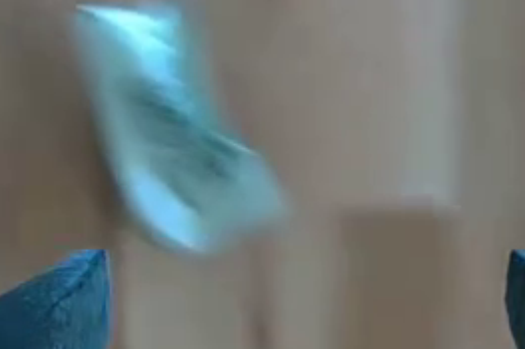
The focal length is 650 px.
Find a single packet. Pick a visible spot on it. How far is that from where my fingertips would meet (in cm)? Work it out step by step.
Where the fingertips would meet: pixel (320, 275), depth ≈ 10.9 cm
Single packet: pixel (170, 156), depth ≈ 15.7 cm
Ahead = object depth − fingertip depth = 15.7 − 10.9 = 4.8 cm
Right of the fingertips ≈ -3.2 cm
Down from the fingertips ≈ -2.0 cm
Total distance = √(ahead² + right² + down²) = √(4.8² + (-3.2)² + (-2.0)²) = 6.1 cm
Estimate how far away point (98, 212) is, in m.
0.161
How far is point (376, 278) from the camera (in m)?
0.175
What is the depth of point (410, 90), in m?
0.171
